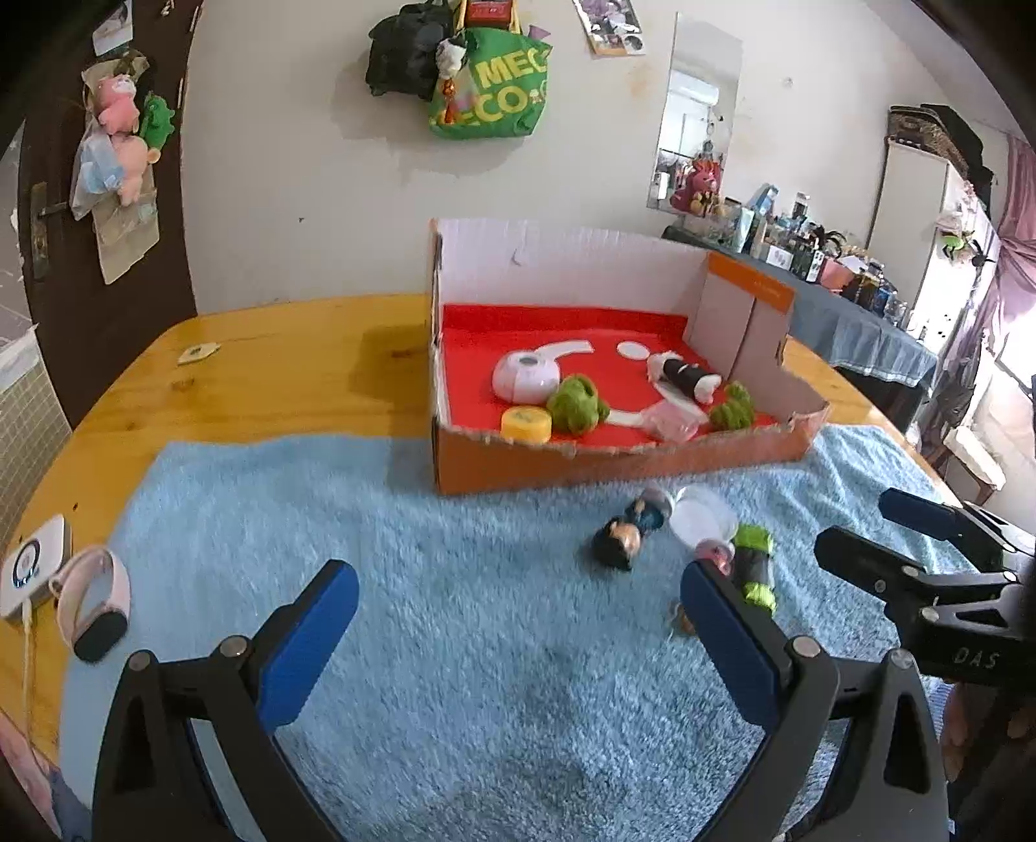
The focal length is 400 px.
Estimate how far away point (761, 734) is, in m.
0.12
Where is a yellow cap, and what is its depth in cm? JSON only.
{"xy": [526, 425], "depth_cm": 23.4}
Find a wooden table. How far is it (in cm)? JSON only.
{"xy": [272, 370], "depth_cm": 30.6}
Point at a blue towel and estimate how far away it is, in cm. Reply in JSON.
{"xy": [454, 616], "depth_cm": 16.0}
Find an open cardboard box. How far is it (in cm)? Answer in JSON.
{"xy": [616, 457], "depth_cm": 20.0}
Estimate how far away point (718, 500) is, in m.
0.22
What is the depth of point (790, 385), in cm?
27.6
